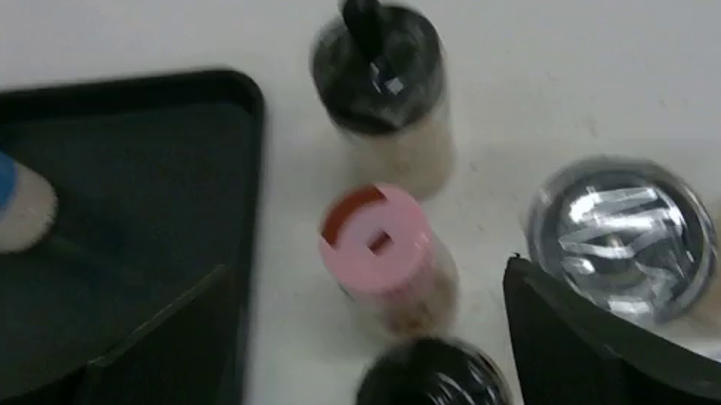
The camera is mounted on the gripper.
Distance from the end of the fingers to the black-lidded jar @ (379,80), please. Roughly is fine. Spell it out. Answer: one hundred thirty-nine millimetres
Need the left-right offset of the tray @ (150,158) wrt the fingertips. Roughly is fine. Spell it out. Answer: one hundred sixty-three millimetres to the left
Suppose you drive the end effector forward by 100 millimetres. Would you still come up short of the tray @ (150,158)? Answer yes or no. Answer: yes
